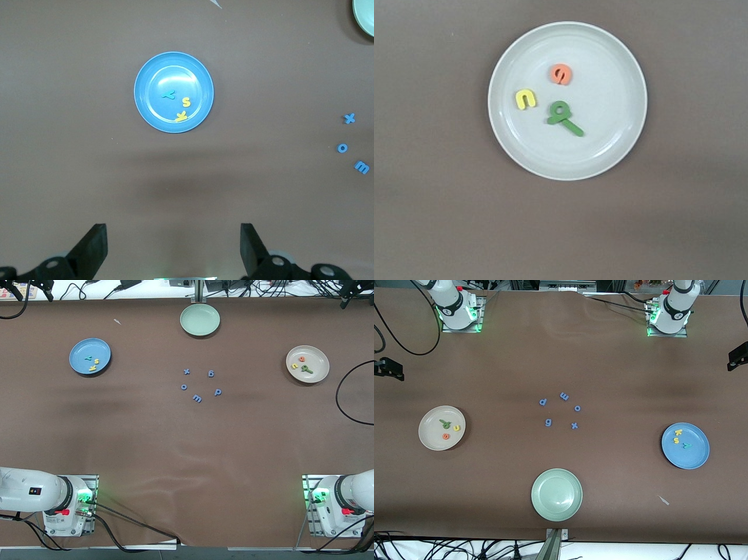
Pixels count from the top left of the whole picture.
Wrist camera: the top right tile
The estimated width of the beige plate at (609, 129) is 19.8 centimetres.
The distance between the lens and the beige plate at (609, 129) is 53.4 centimetres.
